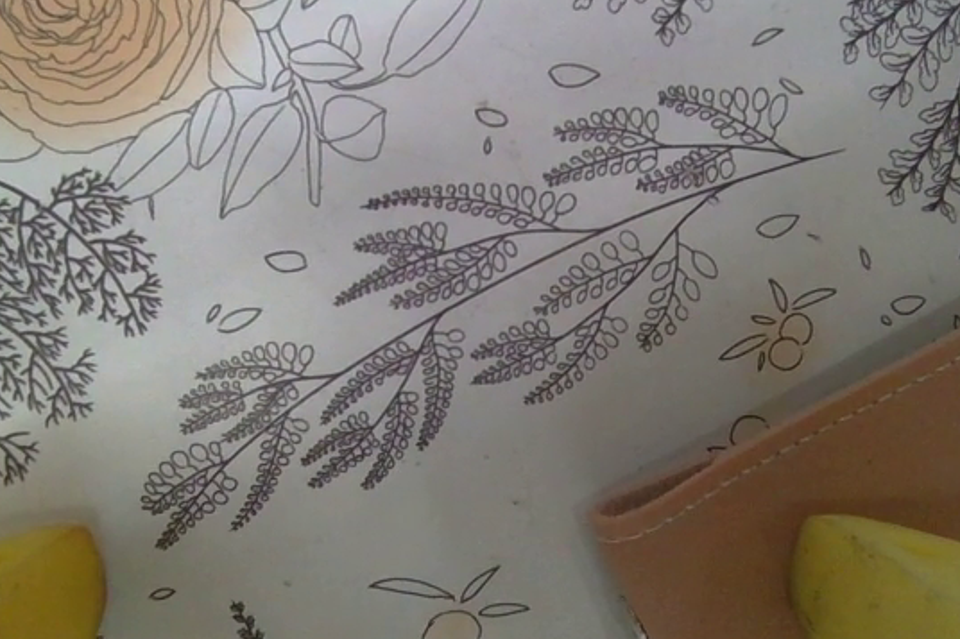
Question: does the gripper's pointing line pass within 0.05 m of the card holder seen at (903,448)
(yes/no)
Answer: no

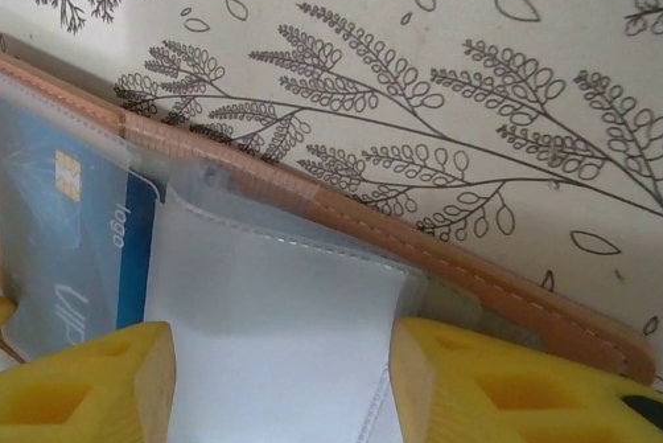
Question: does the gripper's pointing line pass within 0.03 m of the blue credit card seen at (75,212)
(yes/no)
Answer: no

